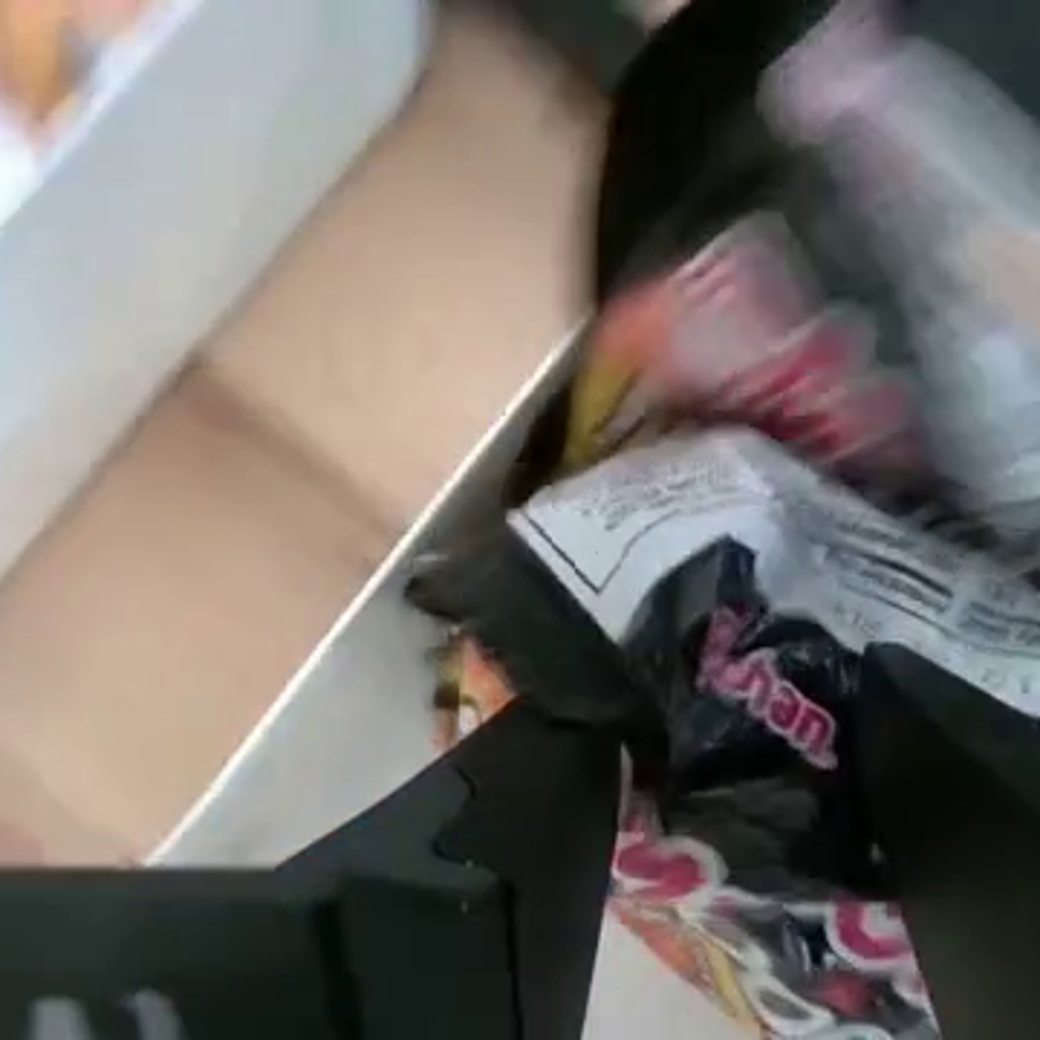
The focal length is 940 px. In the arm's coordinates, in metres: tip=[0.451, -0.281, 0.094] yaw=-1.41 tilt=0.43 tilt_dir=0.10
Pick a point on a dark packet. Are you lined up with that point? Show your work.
Dark packet: at (749, 709)
Spot straight below the gripper: (743, 686)
Gap right in the picture ≈ -0.002 m
Gap up in the picture ≈ 0.000 m
Picture right, in the arm's axes = (cos(yaw), sin(yaw)) = (cos(-1.41), sin(-1.41)) = (0.160, -0.987)
Picture up, in the arm's axes = (-sin(yaw), cos(yaw)) = (0.987, 0.160)
Move = gap right × picture right + gap up × picture up = -0.002 × (0.160, -0.987) + 0.000 × (0.987, 0.160) = (0.000, 0.002) m
New position = tip + move = (0.451, -0.281) + (0.000, 0.002) = (0.451, -0.279) m
Length of the move = √(0.000² + 0.002²) = 0.002 m
Lined up (within 0.02 m)? 0.002 < 0.02, so yes
